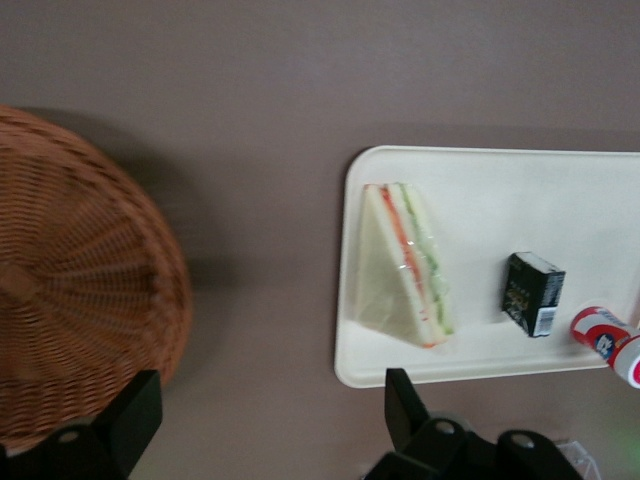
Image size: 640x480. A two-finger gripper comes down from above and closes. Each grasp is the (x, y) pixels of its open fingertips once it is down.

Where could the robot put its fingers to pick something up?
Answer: [[505, 326], [548, 253]]

